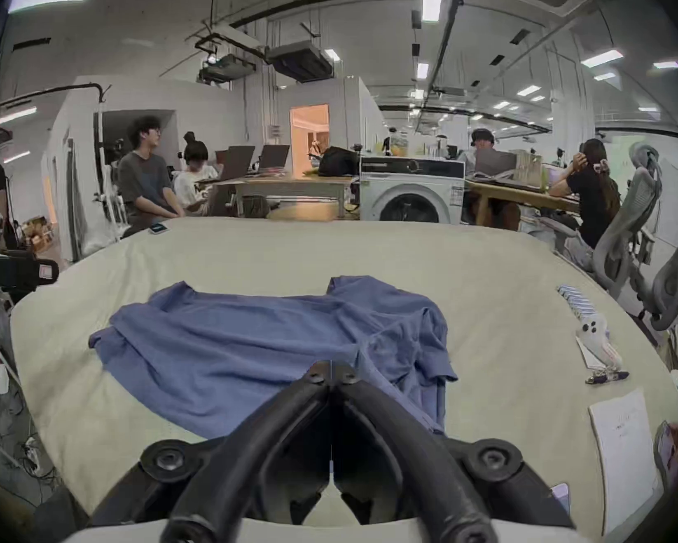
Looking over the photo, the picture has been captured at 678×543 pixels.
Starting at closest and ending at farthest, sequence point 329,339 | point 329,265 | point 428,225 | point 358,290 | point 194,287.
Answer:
1. point 329,339
2. point 358,290
3. point 194,287
4. point 329,265
5. point 428,225

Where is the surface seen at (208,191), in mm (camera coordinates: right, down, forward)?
(-1168, -704, 1798)

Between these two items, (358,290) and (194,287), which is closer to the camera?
(358,290)

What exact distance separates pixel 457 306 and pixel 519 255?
0.448 m

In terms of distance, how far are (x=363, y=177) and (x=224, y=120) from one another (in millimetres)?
5549

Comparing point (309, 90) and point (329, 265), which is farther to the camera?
point (309, 90)

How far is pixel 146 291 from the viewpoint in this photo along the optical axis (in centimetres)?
45.5

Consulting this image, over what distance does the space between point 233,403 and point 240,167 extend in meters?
1.461

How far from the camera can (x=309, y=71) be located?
4.242 metres

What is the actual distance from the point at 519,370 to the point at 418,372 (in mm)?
166

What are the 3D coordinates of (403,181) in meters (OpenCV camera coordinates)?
(0.354, -0.486, 1.179)

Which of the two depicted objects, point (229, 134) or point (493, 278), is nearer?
point (493, 278)

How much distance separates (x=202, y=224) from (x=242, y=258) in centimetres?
59.9

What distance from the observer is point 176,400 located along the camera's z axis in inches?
8.73

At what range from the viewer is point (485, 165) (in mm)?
1268

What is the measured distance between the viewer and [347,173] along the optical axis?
1.215 metres

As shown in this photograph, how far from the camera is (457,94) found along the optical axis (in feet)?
18.366

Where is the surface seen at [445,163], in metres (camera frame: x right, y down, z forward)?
(0.577, -0.566, 1.082)

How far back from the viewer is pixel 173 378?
0.243m

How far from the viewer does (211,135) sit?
4.369m

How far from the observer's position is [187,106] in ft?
11.614

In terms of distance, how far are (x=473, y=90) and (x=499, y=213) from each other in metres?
7.867

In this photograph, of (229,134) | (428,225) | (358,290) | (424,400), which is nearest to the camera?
(424,400)
